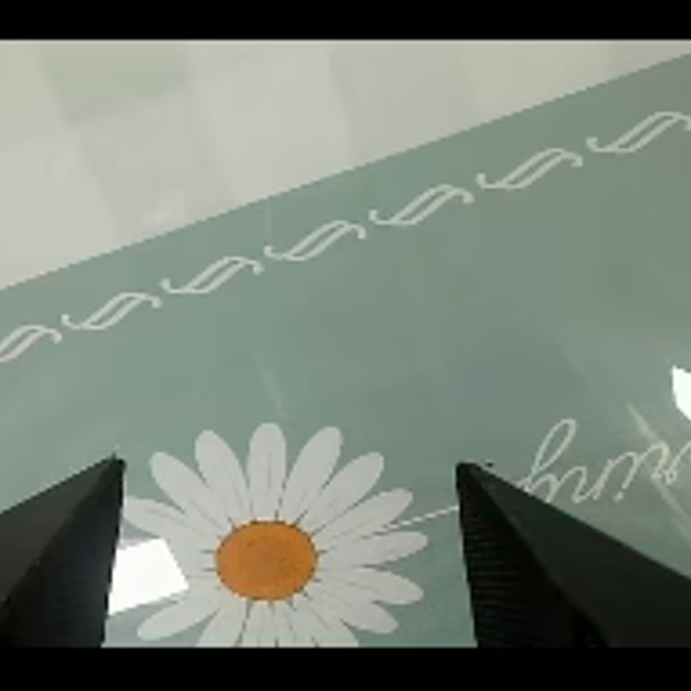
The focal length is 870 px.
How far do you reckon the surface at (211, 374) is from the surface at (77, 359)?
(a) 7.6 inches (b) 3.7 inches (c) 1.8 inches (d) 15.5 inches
c
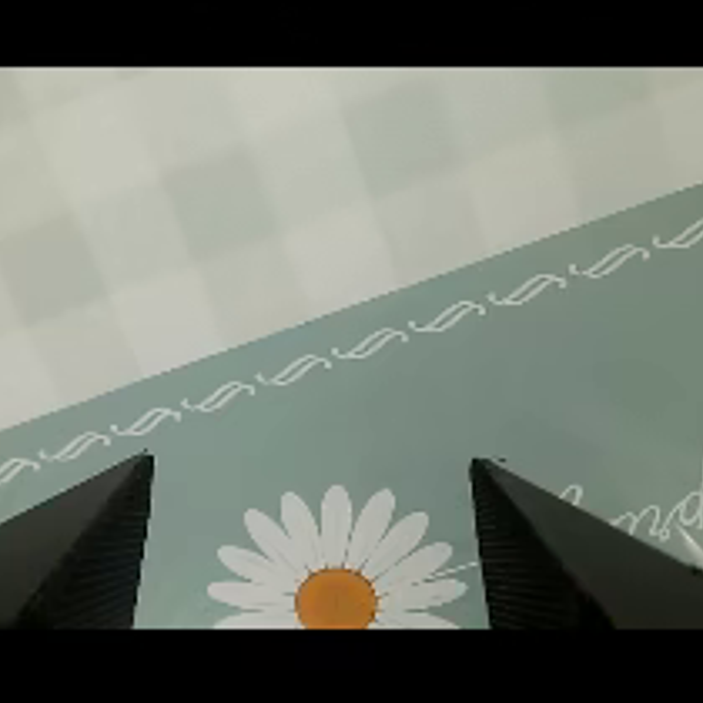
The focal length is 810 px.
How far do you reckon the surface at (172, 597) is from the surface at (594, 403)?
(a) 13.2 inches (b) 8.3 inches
b
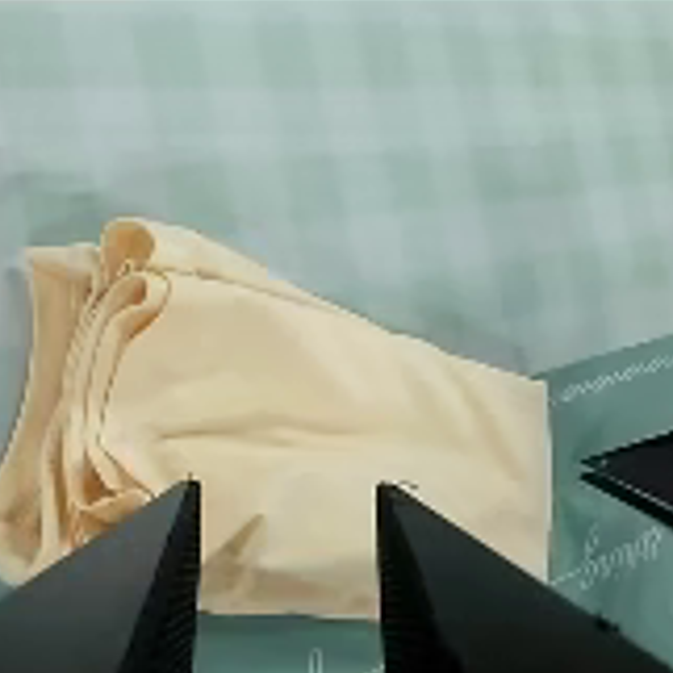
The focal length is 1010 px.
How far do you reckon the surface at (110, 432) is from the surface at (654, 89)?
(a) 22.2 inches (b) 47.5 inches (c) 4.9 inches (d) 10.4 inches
a
